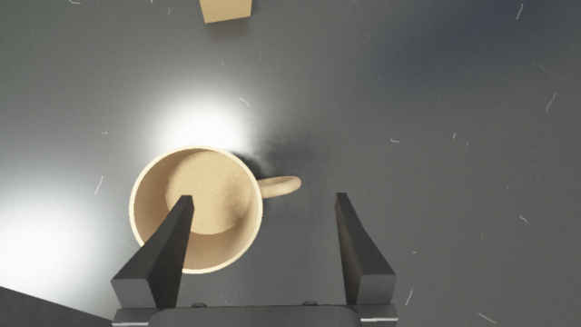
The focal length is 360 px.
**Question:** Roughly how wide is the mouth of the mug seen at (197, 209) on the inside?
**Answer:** About 9.3 cm.

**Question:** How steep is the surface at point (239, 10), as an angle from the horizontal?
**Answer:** About 90°.

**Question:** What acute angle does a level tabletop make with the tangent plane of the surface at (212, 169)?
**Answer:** About 0°.

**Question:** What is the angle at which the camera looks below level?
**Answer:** About 81°.

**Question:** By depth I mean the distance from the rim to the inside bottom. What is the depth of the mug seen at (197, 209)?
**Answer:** About 10.9 cm.

